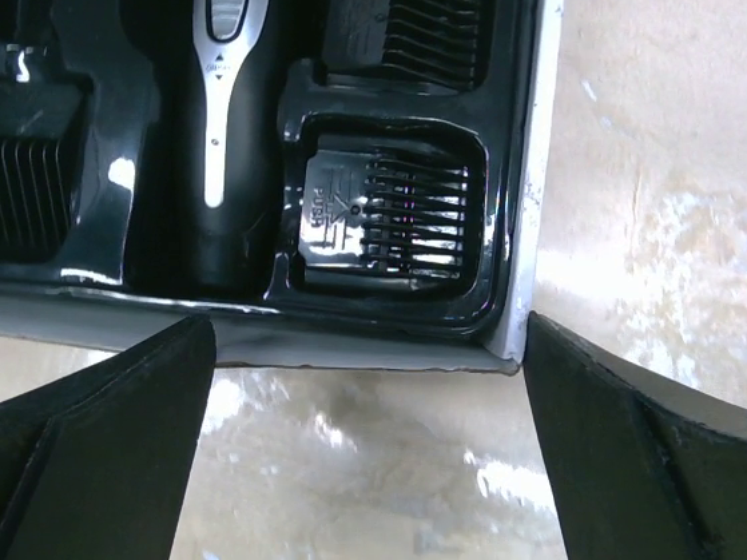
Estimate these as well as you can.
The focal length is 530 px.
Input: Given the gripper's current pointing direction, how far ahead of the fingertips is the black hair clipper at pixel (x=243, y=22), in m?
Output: Approximately 0.073 metres.
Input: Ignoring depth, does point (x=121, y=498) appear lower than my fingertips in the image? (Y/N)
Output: Y.
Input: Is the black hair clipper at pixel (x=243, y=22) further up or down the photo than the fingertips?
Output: Up.
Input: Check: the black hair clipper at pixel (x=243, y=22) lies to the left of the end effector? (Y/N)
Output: Y.
